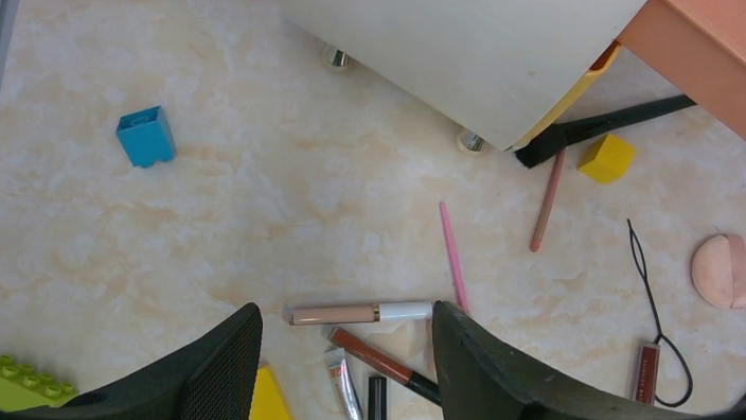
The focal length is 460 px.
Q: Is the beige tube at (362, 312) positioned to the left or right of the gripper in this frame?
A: Right, judging by the image.
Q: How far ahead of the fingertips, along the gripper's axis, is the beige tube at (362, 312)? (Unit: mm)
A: About 101 millimeters along the axis.
